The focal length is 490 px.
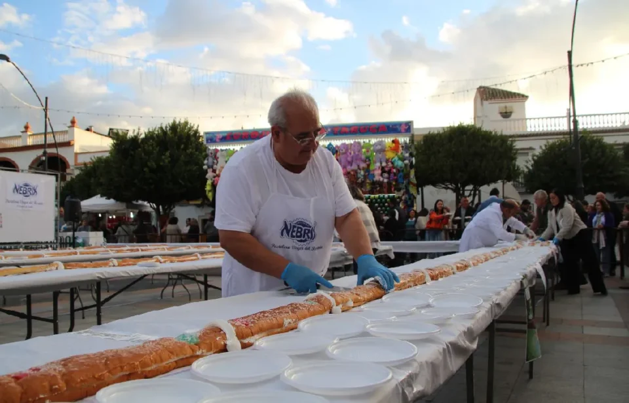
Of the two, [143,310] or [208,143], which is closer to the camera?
[143,310]

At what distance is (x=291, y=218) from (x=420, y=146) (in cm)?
2407

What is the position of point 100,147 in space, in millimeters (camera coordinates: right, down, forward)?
(-16967, -4313, 39062)

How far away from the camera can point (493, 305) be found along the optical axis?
2.01m

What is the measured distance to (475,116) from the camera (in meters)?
36.0

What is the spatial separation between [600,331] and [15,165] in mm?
40733

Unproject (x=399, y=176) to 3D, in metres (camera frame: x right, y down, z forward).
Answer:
(2.51, -0.74, 14.56)

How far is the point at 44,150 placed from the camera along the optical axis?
58.7ft

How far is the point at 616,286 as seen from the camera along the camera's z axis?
8.77 metres

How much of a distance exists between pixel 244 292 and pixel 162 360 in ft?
4.56

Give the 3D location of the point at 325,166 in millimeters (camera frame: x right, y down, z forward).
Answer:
(56, -181, 2566)

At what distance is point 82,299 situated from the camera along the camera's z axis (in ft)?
28.4

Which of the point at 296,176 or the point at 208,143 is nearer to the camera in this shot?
the point at 296,176

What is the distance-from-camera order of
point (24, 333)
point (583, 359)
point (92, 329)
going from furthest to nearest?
point (24, 333) → point (583, 359) → point (92, 329)

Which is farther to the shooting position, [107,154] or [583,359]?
[107,154]

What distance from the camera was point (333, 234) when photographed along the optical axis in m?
2.66

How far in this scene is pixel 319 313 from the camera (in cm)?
167

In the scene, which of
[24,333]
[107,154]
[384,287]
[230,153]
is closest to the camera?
[384,287]

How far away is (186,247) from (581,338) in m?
5.64

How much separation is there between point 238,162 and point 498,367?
2979mm

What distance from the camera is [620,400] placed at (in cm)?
317

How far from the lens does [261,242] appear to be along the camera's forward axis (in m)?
2.36

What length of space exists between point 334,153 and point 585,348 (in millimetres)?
11410
